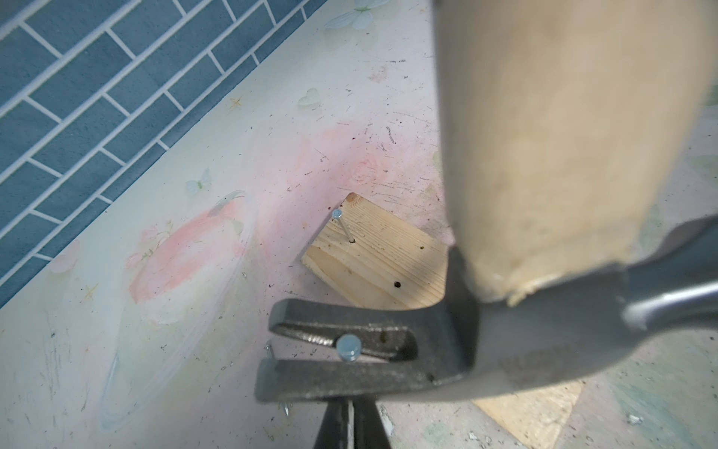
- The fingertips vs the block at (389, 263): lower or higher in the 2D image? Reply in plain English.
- In the 2D image, the fingertips appear lower than the block at (389, 263).
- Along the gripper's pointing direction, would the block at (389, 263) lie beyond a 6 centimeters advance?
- yes
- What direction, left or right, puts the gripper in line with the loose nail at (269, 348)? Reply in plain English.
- Relative to the gripper, the loose nail at (269, 348) is on the left.
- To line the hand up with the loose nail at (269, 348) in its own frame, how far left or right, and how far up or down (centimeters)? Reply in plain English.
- The sideways and vertical offset from the gripper's axis to the loose nail at (269, 348) is 7.6 centimeters to the left and 10.4 centimeters down.
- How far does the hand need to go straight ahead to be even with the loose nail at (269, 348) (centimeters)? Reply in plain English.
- Along where the gripper points, the separation between its tips and the loose nail at (269, 348) is 10.6 centimeters.
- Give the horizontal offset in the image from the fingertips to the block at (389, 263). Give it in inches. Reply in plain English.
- The left/right gap between the gripper fingers and the block at (389, 263) measures 1.2 inches to the right.
